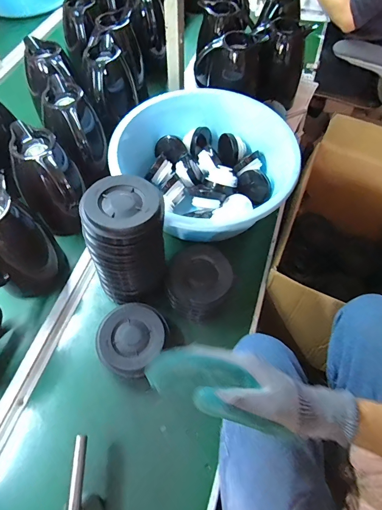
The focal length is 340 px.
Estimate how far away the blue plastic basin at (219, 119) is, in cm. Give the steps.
Edges: (108, 164), (301, 164)
Actual size ≈ 42.0 cm
Apparent size = 301 - 108 = 193 px
Depth = focal length * actual size / apparent size = 340 * 42.0 / 193 = 74.0 cm
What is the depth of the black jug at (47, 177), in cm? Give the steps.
Edges: (10, 126), (80, 231)
Actual size ≈ 25.0 cm
Apparent size = sqrt((80 - 10)^2 + (231 - 126)^2) = 126 px
Depth = focal length * actual size / apparent size = 340 * 25.0 / 126 = 67.5 cm
